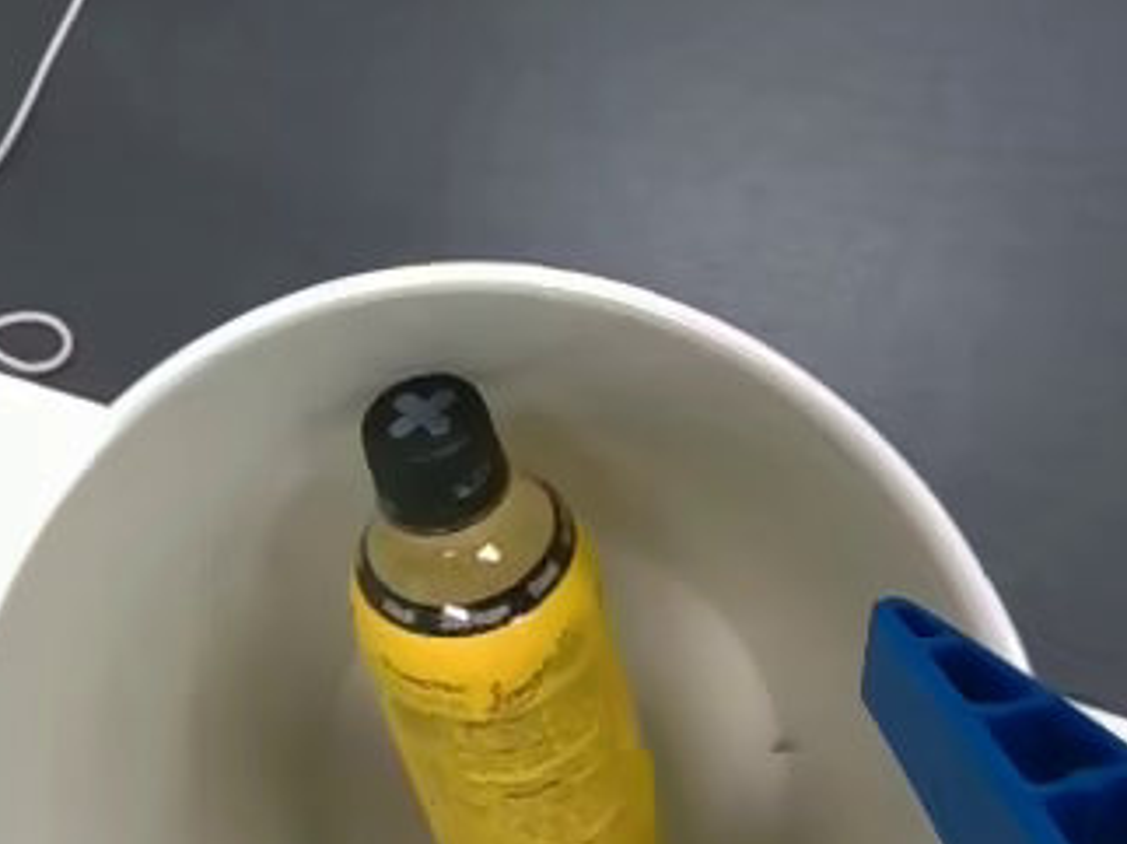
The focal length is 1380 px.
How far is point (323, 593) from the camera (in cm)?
41.9
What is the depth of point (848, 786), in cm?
35.4
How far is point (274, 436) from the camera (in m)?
0.328
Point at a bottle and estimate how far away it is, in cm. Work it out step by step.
Pixel: (481, 621)
Opposite edges: (385, 713), (614, 650)
Size in the image = √((614 − 385)² + (713 − 650)²) = 238 px
Physical size ≈ 5.8 cm
Distance = focal length × physical size / size in the image = 1380 × 5.8 / 238 = 33.6 cm
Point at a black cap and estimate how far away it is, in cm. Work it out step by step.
Pixel: (435, 450)
Opposite edges: (406, 383), (460, 527)
Size in the image = √((460 − 406)² + (527 − 383)²) = 154 px
Physical size ≈ 3.5 cm
Distance = focal length × physical size / size in the image = 1380 × 3.5 / 154 = 31.4 cm
